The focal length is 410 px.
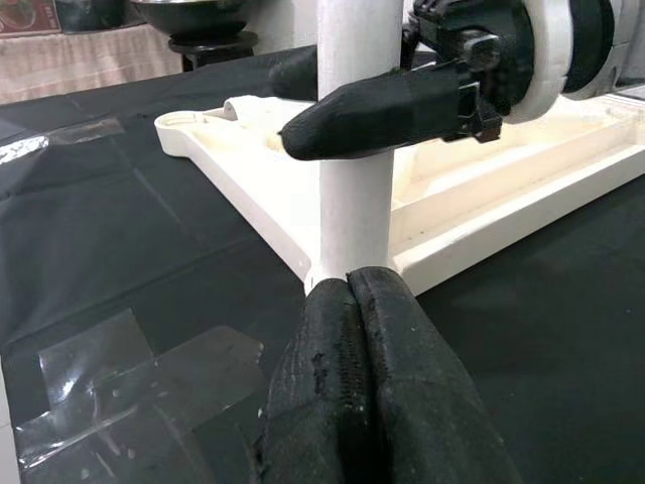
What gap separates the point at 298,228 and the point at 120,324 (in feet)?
0.436

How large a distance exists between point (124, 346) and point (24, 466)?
7.3 centimetres

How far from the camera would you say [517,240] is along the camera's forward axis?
34.0cm

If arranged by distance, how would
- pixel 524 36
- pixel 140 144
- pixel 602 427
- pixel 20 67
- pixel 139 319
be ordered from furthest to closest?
pixel 20 67 > pixel 140 144 > pixel 139 319 > pixel 602 427 > pixel 524 36

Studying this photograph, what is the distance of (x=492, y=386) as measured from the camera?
0.235m

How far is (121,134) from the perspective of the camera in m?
0.514

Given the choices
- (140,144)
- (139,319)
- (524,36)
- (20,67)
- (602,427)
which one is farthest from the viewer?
(20,67)

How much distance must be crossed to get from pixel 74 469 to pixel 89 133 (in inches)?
17.53

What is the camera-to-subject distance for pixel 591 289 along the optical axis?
0.298 meters

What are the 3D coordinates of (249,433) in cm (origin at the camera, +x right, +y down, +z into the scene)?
(-4.1, 9.6, 20.9)

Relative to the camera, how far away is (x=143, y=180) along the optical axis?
41.8 centimetres

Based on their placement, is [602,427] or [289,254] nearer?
[602,427]

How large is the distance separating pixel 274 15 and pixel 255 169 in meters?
0.957

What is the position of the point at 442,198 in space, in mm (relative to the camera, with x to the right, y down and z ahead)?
(77, -31, 278)

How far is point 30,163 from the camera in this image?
0.450 metres

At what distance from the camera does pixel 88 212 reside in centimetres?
37.2

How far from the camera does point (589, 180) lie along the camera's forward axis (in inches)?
14.12

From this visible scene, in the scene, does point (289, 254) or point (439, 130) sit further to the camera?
point (289, 254)

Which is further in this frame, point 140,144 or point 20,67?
point 20,67

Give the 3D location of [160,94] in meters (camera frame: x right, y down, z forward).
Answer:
(-0.269, -0.240, 0.651)

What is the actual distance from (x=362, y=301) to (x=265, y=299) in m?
0.212

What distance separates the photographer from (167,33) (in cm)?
107.3

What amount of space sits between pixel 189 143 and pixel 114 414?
0.964ft
